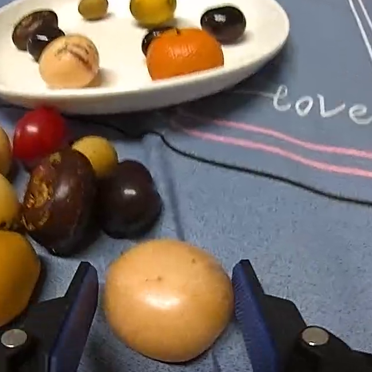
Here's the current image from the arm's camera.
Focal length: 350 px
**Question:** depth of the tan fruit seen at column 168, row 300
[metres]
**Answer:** 0.103 m.

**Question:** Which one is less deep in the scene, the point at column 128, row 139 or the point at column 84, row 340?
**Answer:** The point at column 84, row 340.

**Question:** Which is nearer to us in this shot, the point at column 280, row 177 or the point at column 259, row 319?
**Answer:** The point at column 259, row 319.

